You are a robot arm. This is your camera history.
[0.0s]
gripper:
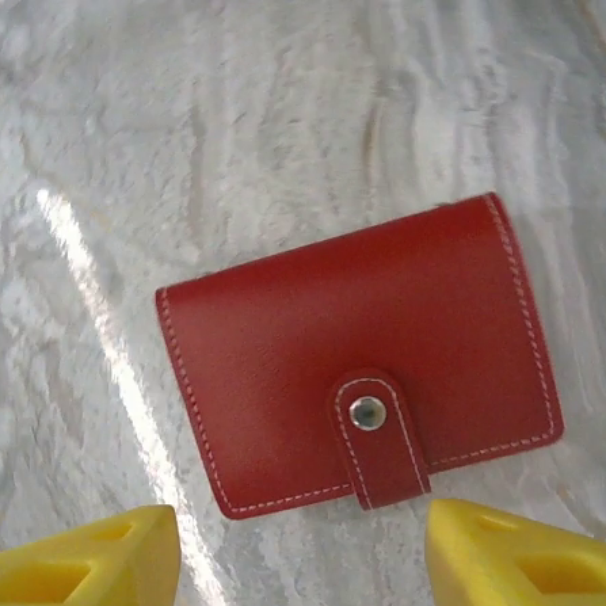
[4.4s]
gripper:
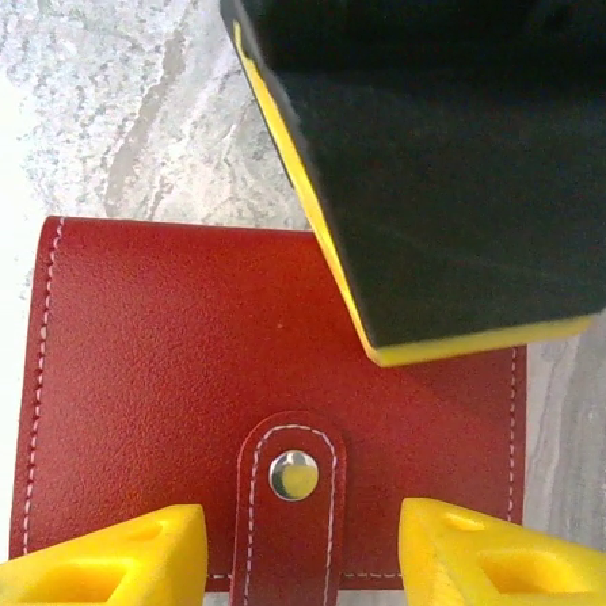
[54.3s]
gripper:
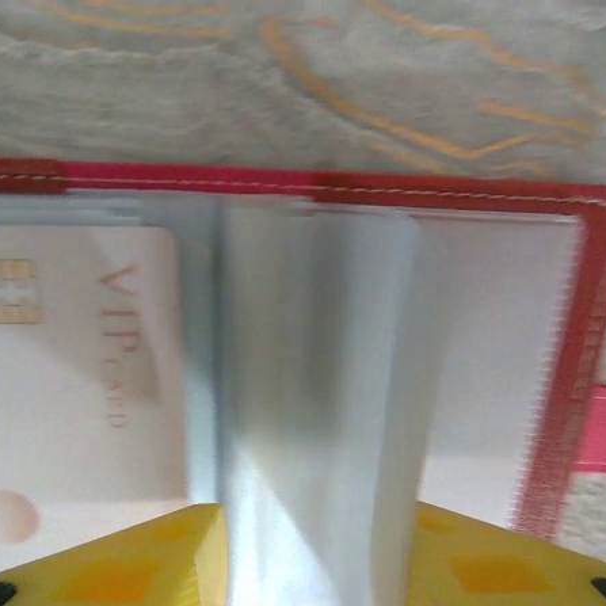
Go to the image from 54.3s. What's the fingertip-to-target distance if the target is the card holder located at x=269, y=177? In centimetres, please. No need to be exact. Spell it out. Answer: six centimetres
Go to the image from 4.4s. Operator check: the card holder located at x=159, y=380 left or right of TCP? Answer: left
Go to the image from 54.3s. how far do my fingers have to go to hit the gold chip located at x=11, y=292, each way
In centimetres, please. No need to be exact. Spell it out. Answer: five centimetres left, then four centimetres up, then two centimetres forward
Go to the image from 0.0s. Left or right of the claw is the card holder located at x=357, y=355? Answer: right
